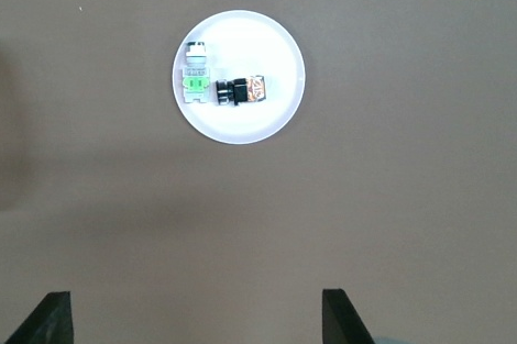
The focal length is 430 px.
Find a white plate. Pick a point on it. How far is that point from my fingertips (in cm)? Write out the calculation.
Where the fingertips would meet: pixel (196, 298), depth ≈ 16.4 cm
White plate: pixel (248, 43), depth ≈ 59.8 cm
Ahead = object depth - fingertip depth = 59.8 - 16.4 = 43.4 cm
Right of the fingertips ≈ 4.3 cm
Down from the fingertips ≈ -20.0 cm
Distance = √(ahead² + right² + down²) = √(43.4² + 4.3² + (-20.0)²) = 48.0 cm
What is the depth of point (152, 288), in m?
0.656
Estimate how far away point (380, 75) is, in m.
0.604
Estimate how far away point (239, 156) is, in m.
0.625
